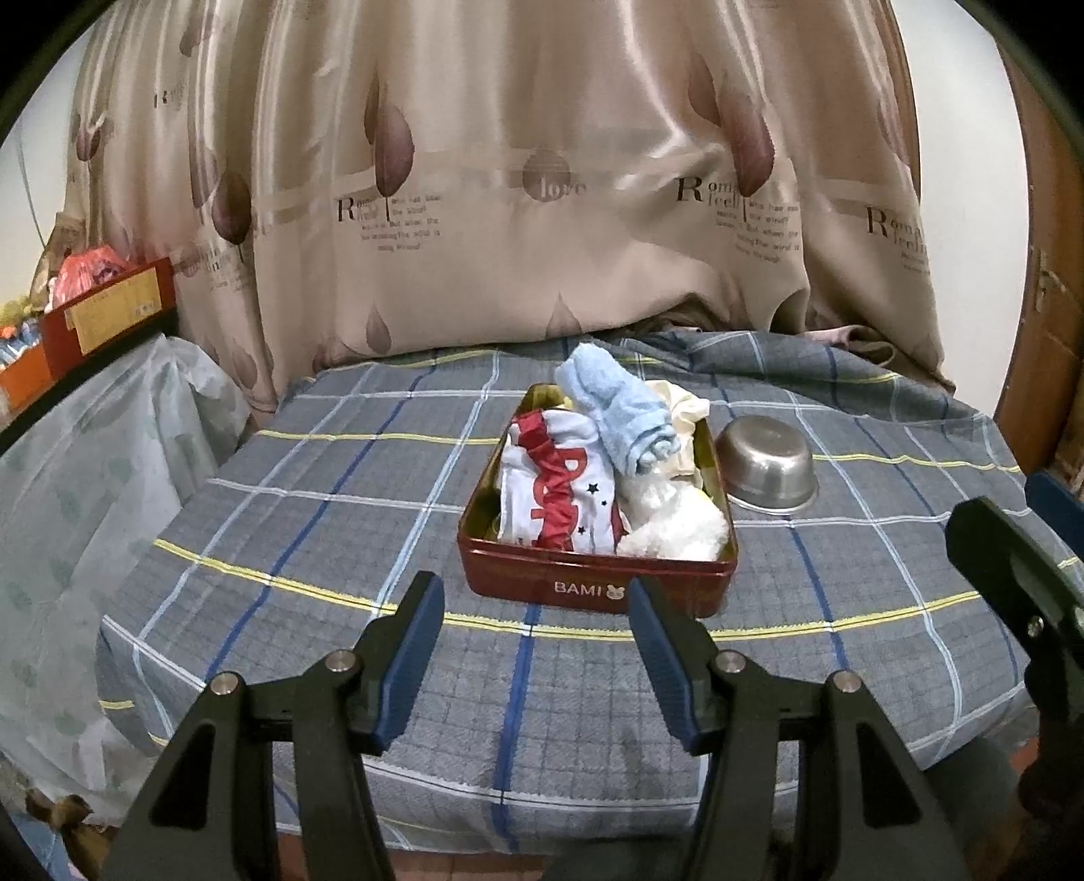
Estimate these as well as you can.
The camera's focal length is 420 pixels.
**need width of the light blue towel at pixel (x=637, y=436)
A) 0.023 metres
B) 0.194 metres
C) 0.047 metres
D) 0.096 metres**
C

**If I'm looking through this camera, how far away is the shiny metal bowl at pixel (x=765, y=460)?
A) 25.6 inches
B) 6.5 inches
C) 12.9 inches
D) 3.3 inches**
C

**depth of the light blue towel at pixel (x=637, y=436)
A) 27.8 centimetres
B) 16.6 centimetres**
A

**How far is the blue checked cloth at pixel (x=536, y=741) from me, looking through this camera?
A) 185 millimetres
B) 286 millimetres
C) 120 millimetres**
A

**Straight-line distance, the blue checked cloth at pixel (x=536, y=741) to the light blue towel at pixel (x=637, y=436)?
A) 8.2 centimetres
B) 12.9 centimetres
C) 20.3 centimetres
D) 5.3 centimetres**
C

